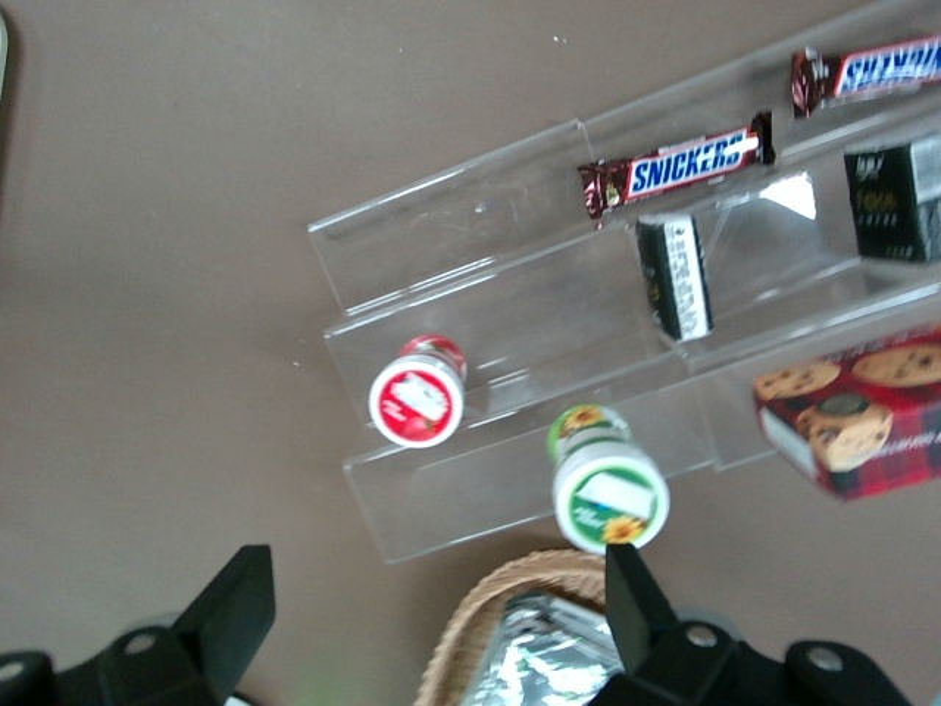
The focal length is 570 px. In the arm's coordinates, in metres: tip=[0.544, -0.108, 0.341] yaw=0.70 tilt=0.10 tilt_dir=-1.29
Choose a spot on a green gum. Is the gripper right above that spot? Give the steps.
Green gum: at (606, 493)
Where the gripper would land: (484, 326)
Gap right in the image ≈ 0.066 m
Gap up in the image ≈ -0.044 m
Image right, in the arm's axes = (cos(yaw), sin(yaw)) = (cos(0.70), sin(0.70)) = (0.765, 0.644)
Image up, in the arm's axes = (-sin(yaw), cos(yaw)) = (-0.644, 0.765)
Move = gap right × image right + gap up × image up = 0.066 × (0.765, 0.644) + (-0.044) × (-0.644, 0.765) = (0.079, 0.009) m
New position = tip + move = (0.544, -0.108) + (0.079, 0.009) = (0.623, -0.099) m
Distance to move = √(0.079² + 0.009²) = 0.080 m
Lined up (within 0.02 m)? 0.080 ≥ 0.02, so no
